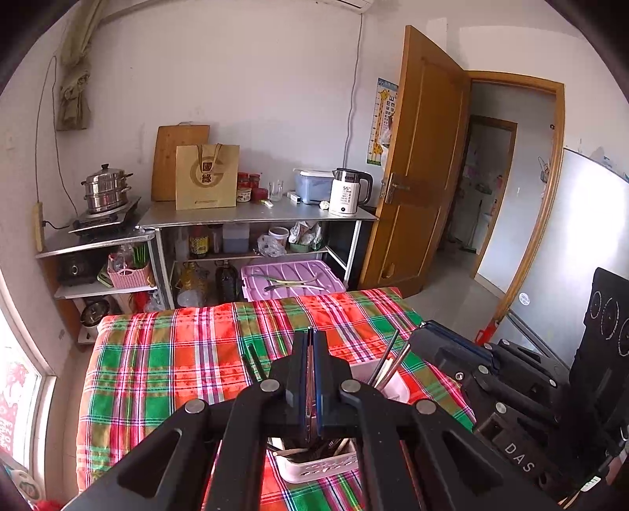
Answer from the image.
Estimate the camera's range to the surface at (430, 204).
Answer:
Around 1.488m.
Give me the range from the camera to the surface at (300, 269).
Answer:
Around 1.466m.
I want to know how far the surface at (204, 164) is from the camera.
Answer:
Around 0.965m.
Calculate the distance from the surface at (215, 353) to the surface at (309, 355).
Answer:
Around 0.366m.
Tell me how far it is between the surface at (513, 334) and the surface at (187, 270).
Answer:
Around 1.776m.
